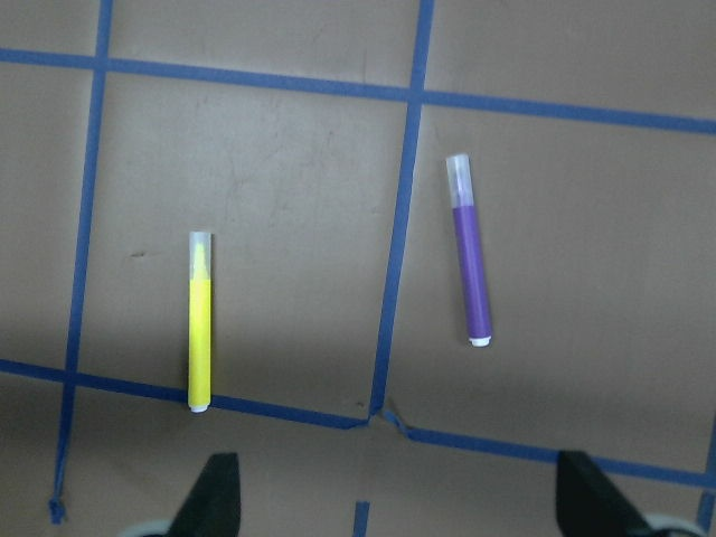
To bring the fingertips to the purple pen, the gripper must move 6.4 cm right, 4.9 cm up and 20.6 cm forward.
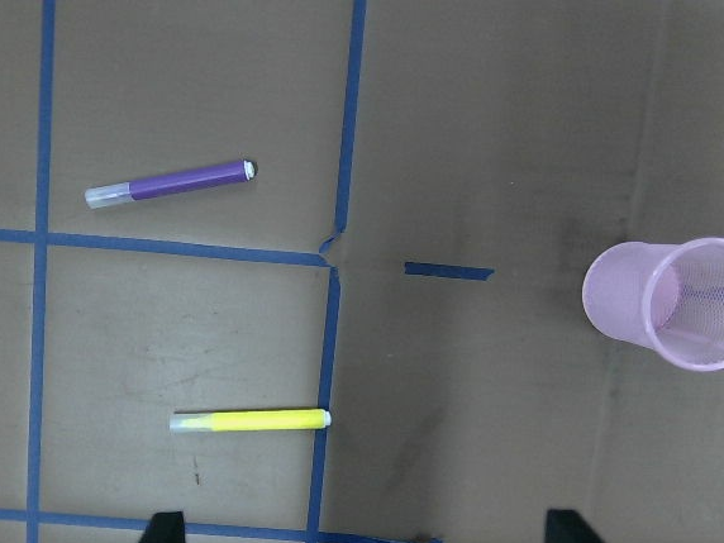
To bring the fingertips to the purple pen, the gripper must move 13.2 cm left, 11.9 cm up and 31.5 cm forward.
